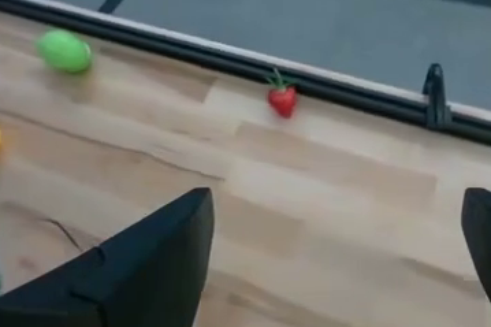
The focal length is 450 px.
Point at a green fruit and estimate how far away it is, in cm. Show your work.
Location: (66, 52)
Endpoints: (64, 30), (64, 71)
Size in the image = 71 - 30 = 41 px
Real size ≈ 5.0 cm
Depth = focal length × real size / size in the image = 450 × 5.0 / 41 = 54.9 cm
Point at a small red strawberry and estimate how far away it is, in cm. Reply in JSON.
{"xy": [281, 93], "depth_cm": 49.0}
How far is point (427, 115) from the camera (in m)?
0.467
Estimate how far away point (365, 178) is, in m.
0.461
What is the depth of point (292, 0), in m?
1.855
